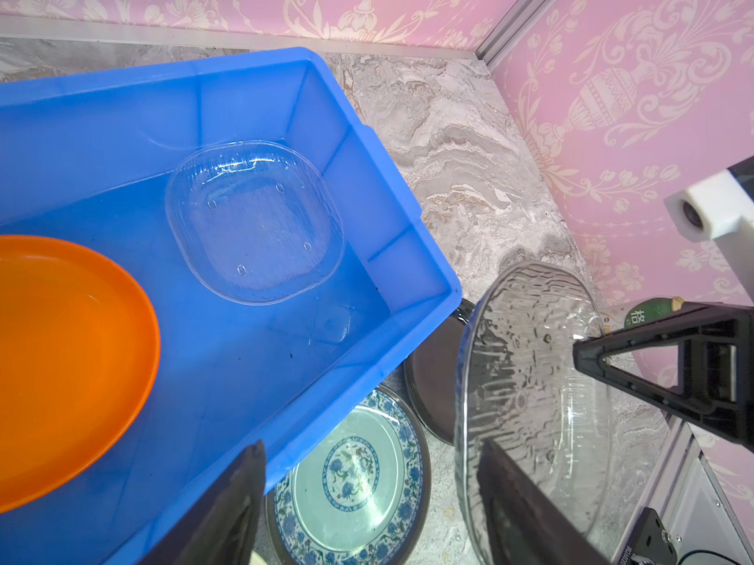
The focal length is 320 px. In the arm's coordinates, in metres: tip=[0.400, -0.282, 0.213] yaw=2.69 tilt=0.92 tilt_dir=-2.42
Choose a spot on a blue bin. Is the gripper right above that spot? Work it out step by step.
Blue bin: pixel (413, 230)
Spot straight below the gripper: (280, 433)
Gap right in the image ~ 0.094 m
Gap up in the image ~ 0.145 m
Image right, in the arm's axes = (cos(yaw), sin(yaw)) = (cos(2.69), sin(2.69)) = (-0.900, 0.436)
Image up, in the arm's axes = (-sin(yaw), cos(yaw)) = (-0.436, -0.900)
Move = gap right * image right + gap up * image up = 0.094 * (-0.900, 0.436) + 0.145 * (-0.436, -0.900) = (-0.148, -0.090) m
New position = tip + move = (0.400, -0.282) + (-0.148, -0.090) = (0.252, -0.372) m
Length of the move = sqrt((-0.148)**2 + (-0.090)**2) = 0.173 m
Lined up (within 0.02 m)? 0.173 >= 0.02, so no
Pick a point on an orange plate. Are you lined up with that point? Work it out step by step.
Orange plate: pixel (21, 372)
Spot straight below the gripper: (280, 433)
Gap right in the image ~ -0.144 m
Gap up in the image ~ 0.033 m
Image right, in the arm's axes = (cos(yaw), sin(yaw)) = (cos(2.69), sin(2.69)) = (-0.900, 0.436)
Image up, in the arm's axes = (-sin(yaw), cos(yaw)) = (-0.436, -0.900)
Move = gap right * image right + gap up * image up = -0.144 * (-0.900, 0.436) + 0.033 * (-0.436, -0.900) = (0.115, -0.092) m
New position = tip + move = (0.400, -0.282) + (0.115, -0.092) = (0.515, -0.374) m
Length of the move = sqrt(0.115**2 + (-0.092)**2) = 0.147 m
Lined up (within 0.02 m)? 0.147 >= 0.02, so no
